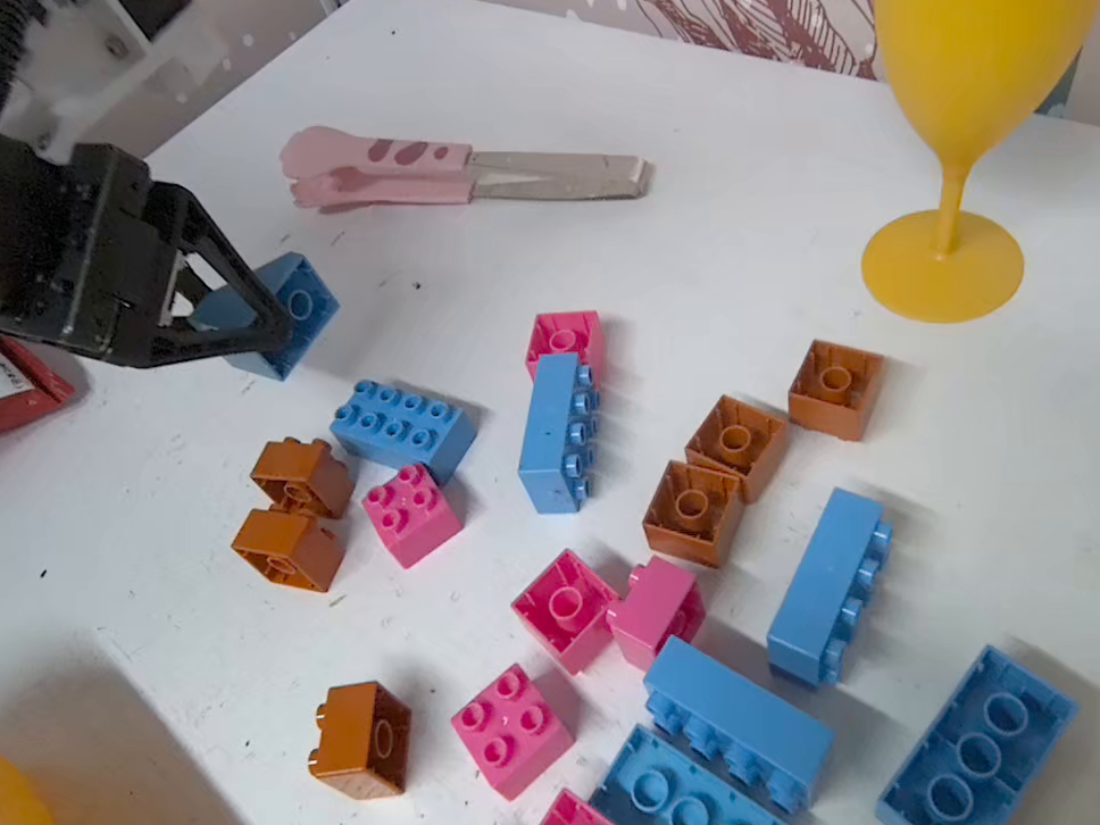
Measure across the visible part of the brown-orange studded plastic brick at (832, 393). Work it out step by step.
True size ≈ 4.0 cm
Edge pixels: (821, 430), (847, 347)
Apparent size = sqrt((847 - 821)^2 + (430 - 347)^2) = 87 px
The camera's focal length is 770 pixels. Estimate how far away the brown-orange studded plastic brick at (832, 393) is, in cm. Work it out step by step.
Depth = focal length * true size / apparent size = 770 * 4.0 / 87 = 35.4 cm
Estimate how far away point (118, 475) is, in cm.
41.6
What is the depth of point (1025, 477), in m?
0.313
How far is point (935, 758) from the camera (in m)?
0.250
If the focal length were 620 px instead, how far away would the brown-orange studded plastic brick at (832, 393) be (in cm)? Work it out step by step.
Depth = focal length * true size / apparent size = 620 * 4.0 / 87 = 28.5 cm
